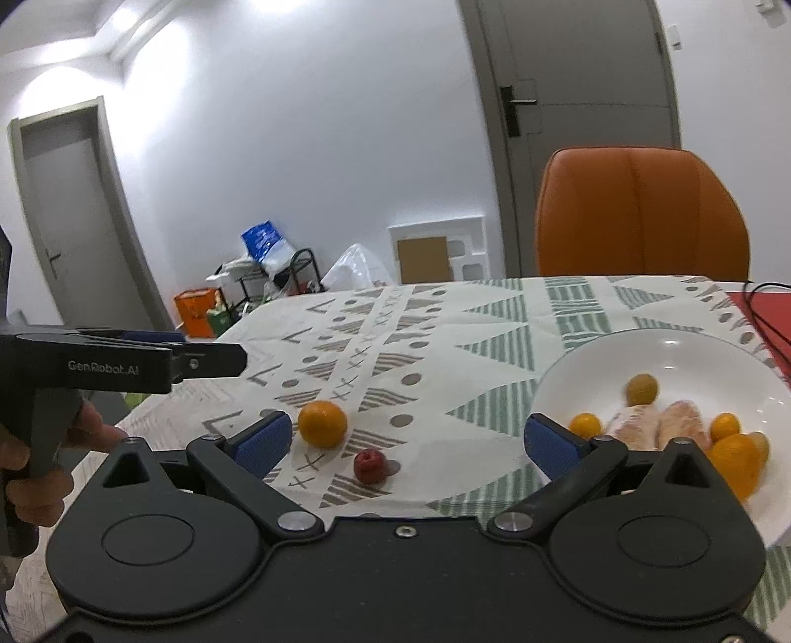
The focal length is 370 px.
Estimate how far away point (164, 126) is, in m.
1.79
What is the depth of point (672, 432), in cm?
18.6
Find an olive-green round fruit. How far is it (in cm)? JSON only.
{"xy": [643, 387], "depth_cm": 22.1}
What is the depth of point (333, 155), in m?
1.66
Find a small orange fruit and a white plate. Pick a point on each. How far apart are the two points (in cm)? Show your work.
Small orange fruit: pixel (322, 420), depth: about 26.6 cm
White plate: pixel (704, 369), depth: about 21.3 cm
Difference across the image: about 29.4 cm
Depth difference = 26.6 - 21.3 = 5.3 cm
Straight-line distance = sqrt(difference across the image^2 + depth difference^2) = sqrt(29.4^2 + 5.3^2) = 29.9 cm
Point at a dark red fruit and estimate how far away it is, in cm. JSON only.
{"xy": [369, 463], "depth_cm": 23.4}
